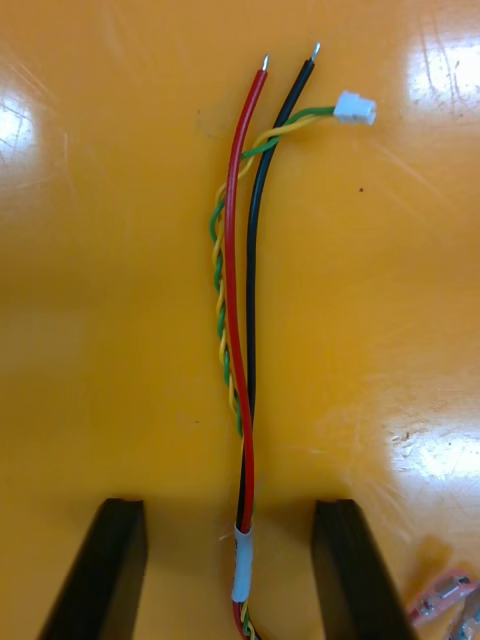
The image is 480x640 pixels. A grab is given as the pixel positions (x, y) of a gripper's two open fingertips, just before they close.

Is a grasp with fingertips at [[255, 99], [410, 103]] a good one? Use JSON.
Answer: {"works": false, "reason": "slips"}

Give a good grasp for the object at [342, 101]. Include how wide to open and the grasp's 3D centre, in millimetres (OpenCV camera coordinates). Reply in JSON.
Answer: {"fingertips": [[269, 23], [384, 191]], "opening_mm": 36, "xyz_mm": [18, -38, 72]}

